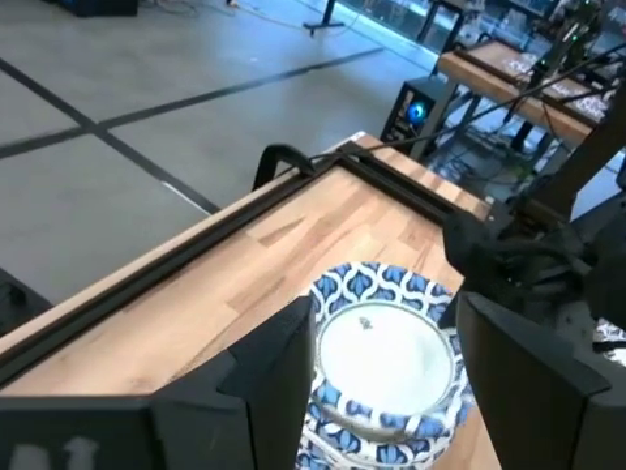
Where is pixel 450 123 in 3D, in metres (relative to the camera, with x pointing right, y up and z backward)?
(0.958, 0.774, -2.871)

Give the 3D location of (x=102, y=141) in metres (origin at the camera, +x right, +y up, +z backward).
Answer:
(-0.984, 0.438, -2.060)

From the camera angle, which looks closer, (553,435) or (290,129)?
(553,435)

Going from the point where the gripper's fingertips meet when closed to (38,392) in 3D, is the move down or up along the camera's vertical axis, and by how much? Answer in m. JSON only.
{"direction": "down", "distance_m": 0.117}

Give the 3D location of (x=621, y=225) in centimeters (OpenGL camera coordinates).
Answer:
(20.4, 0.7, -26.3)

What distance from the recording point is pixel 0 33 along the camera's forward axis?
2550 millimetres

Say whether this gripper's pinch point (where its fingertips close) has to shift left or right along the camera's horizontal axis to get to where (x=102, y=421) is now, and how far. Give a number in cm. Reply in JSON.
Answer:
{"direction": "left", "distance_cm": 3.6}

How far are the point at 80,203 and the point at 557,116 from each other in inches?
81.78

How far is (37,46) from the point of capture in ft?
8.412

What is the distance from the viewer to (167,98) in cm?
257.0

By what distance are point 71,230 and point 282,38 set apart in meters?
3.128

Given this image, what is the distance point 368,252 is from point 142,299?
0.335m

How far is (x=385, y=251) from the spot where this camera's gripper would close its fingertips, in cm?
58.2

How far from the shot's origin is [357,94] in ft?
11.641

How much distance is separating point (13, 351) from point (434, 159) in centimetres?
256.7

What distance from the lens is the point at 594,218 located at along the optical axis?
32.0cm

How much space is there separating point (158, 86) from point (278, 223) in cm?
235.2

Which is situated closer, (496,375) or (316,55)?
(496,375)

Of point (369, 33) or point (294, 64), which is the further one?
point (369, 33)

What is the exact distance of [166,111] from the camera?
2.444 meters

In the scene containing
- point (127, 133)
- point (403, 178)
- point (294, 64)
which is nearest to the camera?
point (403, 178)

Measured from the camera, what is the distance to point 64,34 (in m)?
2.787

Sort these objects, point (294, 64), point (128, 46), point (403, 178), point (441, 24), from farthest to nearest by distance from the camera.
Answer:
point (441, 24), point (294, 64), point (128, 46), point (403, 178)

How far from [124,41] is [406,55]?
302.8 centimetres

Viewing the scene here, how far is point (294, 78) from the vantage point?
132.78 inches

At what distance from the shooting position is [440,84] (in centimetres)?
284.1

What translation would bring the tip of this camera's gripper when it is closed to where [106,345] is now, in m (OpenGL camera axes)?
(-0.222, -0.089, -0.323)
